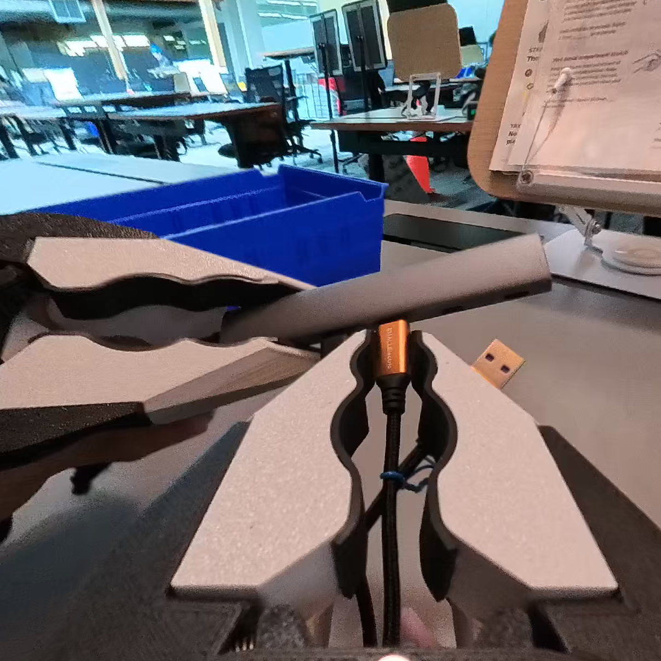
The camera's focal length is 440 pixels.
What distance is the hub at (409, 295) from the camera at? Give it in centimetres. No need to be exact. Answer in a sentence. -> Looking through the camera, the hub at (409, 295) is about 15 centimetres away.
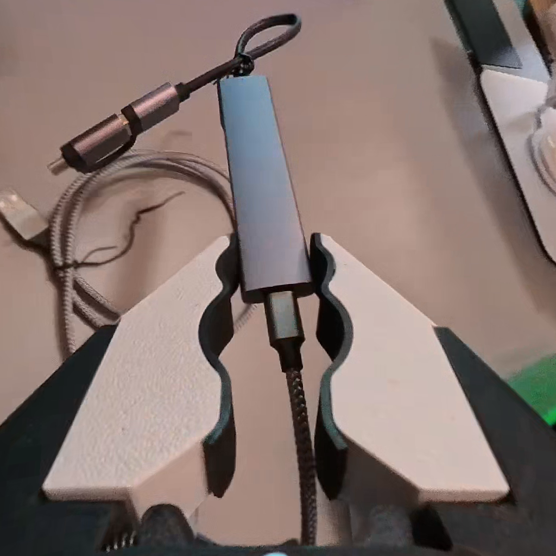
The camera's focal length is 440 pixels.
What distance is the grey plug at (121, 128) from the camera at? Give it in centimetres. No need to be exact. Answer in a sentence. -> Looking through the camera, the grey plug at (121, 128) is about 17 centimetres away.
